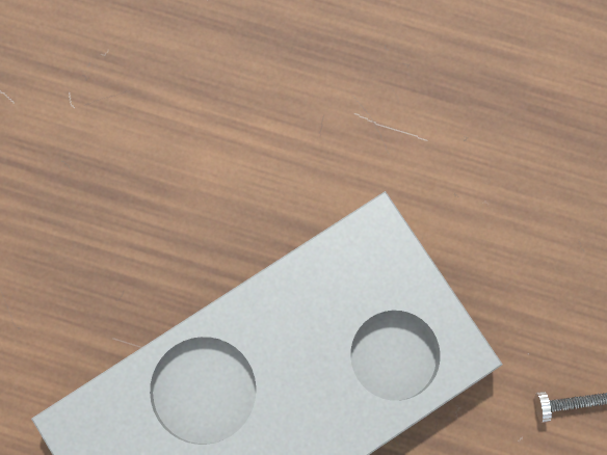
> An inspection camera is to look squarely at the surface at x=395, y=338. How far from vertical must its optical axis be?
About 0 degrees
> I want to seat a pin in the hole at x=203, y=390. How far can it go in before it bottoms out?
About 0.3 inches
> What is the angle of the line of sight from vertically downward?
About 9 degrees
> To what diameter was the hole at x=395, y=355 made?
About 1.1 inches
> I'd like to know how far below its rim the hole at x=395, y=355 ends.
About 0.4 inches
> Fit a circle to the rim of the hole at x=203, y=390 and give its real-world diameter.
About 1.3 inches
